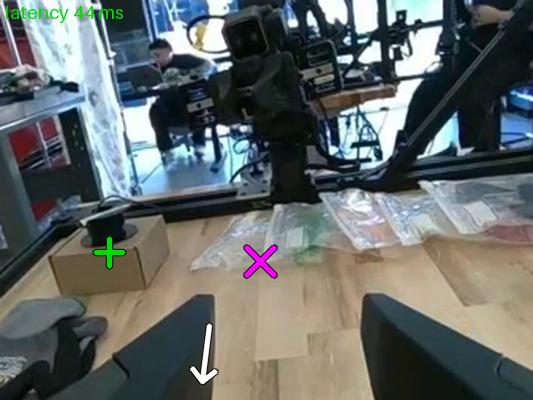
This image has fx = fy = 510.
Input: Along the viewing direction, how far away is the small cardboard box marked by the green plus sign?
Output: approx. 56 cm
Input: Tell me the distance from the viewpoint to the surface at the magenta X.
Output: approx. 54 cm
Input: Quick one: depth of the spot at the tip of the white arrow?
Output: approx. 9 cm
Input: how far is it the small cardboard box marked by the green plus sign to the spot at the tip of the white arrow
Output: approx. 50 cm
